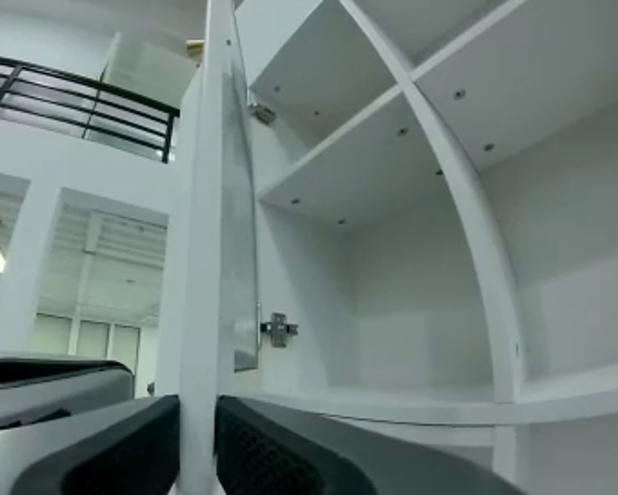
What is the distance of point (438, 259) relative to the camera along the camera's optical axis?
0.471m

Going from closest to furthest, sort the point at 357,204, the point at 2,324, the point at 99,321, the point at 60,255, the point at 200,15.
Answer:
1. the point at 357,204
2. the point at 2,324
3. the point at 60,255
4. the point at 200,15
5. the point at 99,321

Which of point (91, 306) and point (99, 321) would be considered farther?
point (99, 321)

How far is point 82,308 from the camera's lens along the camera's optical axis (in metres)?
3.670

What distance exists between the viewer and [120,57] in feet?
8.208

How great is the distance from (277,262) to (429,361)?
0.289 metres

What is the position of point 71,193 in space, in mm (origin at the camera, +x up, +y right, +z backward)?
(391, -1478, -1314)

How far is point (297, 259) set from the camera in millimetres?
473

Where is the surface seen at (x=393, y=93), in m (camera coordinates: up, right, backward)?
(0.168, 0.102, -0.305)

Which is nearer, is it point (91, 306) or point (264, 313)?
point (264, 313)

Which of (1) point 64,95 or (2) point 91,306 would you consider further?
(2) point 91,306

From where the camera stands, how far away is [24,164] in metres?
1.070

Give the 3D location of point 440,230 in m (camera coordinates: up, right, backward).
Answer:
(0.030, 0.221, -0.480)

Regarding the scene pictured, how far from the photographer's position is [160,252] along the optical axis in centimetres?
259.4

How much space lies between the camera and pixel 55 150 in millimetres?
1244

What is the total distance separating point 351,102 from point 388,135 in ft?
1.199

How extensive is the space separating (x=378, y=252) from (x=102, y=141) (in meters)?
2.313

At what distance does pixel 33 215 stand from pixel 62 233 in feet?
3.618

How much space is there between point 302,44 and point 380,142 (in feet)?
1.039

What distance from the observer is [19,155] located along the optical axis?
105.1 cm

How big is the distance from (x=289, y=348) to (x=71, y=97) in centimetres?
271.8

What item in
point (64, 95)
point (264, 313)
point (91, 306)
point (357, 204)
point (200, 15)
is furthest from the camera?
point (91, 306)

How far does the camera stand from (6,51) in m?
1.303
